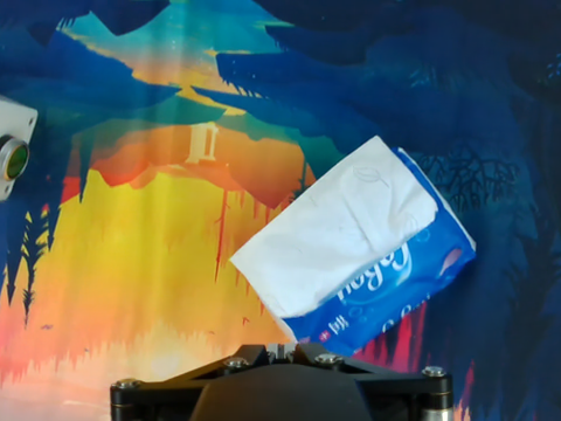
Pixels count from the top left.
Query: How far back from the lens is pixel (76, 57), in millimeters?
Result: 392 mm.
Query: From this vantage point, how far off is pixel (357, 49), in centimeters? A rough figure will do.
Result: 39 cm.
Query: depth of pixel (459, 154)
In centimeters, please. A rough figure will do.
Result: 40 cm.
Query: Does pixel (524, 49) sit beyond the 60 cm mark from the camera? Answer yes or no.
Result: No.
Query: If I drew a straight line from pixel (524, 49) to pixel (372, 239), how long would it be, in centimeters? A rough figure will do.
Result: 19 cm.
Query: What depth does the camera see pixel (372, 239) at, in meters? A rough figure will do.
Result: 0.36 m.
